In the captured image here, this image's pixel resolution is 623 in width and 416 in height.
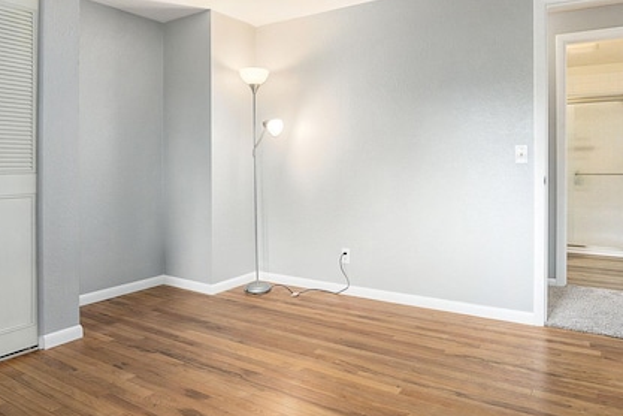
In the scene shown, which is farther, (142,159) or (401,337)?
(142,159)

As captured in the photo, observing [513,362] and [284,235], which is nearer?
[513,362]

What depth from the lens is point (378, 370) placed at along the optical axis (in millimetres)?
2443

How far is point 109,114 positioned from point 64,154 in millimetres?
1053

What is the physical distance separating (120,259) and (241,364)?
1937 millimetres

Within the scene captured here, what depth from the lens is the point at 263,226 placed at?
14.1 ft

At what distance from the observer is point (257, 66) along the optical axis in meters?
4.24

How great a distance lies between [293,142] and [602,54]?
3.67 meters

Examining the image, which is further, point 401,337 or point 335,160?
point 335,160

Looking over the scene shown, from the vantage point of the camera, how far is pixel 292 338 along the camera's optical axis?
2946mm

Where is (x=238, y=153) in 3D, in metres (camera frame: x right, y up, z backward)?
(-0.64, 0.50, -4.09)

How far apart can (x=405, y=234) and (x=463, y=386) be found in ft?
4.76

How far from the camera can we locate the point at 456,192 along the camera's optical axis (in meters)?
3.24

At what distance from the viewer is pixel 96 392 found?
234 centimetres

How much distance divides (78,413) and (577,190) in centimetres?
575

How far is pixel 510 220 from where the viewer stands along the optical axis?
9.92ft

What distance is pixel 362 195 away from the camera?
371cm

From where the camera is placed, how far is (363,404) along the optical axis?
2107 millimetres

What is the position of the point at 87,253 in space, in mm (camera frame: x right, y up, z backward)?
(-1763, -343, -3811)

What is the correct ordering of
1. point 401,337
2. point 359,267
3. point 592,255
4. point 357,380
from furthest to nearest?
point 592,255
point 359,267
point 401,337
point 357,380

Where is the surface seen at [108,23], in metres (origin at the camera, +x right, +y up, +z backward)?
(-1.67, 1.54, -3.77)

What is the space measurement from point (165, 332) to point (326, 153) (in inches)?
71.8

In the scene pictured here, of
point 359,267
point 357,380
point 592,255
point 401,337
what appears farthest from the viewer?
point 592,255
